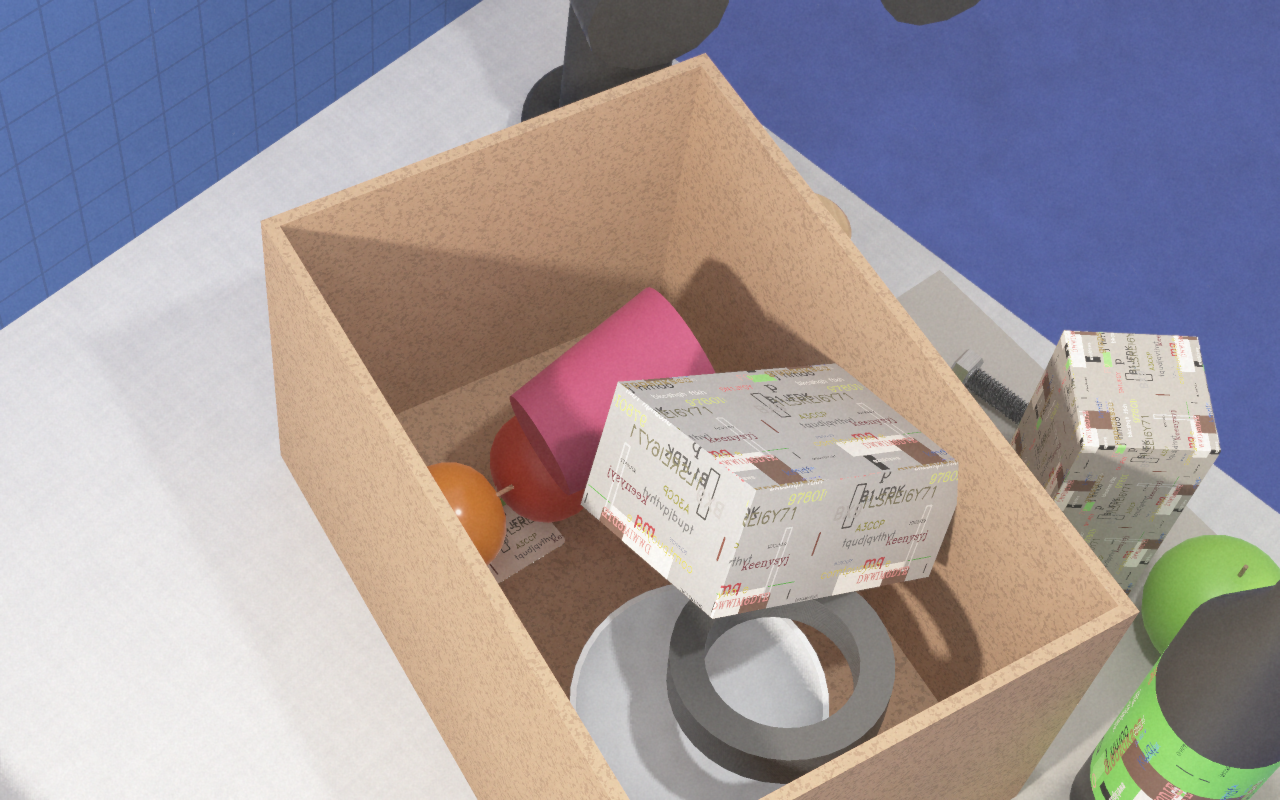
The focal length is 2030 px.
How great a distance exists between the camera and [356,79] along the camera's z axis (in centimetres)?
133.6

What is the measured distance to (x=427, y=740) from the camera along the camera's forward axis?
3.585 feet

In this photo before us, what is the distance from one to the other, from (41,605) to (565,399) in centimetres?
31.5

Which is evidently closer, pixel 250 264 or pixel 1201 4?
pixel 250 264

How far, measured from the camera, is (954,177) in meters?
2.267

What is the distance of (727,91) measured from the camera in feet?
3.532

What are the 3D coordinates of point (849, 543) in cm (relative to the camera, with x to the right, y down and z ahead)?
(10.1, 7.0, 98.1)

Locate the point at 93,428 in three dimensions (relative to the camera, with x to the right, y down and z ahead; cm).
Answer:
(-31.8, 1.7, 117.8)

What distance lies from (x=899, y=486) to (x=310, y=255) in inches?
12.56

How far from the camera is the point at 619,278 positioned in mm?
1215

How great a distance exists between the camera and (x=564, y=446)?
1.060 meters

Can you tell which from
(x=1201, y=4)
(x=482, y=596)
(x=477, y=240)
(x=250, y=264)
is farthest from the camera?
(x=1201, y=4)

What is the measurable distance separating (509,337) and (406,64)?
25.7 centimetres

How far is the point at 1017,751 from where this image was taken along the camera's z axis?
3.352ft

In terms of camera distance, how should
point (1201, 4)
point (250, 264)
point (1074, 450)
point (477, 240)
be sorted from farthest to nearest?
1. point (1201, 4)
2. point (250, 264)
3. point (477, 240)
4. point (1074, 450)

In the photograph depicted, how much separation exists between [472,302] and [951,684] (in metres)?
0.342

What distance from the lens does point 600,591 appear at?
115.0cm

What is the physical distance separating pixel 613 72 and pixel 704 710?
17.02 inches

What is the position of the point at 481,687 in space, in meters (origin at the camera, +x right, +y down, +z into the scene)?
(-0.076, 0.138, 0.973)

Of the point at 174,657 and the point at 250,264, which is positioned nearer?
the point at 174,657

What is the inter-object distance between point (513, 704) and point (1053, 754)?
0.352 m

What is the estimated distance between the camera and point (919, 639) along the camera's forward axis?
1123 millimetres
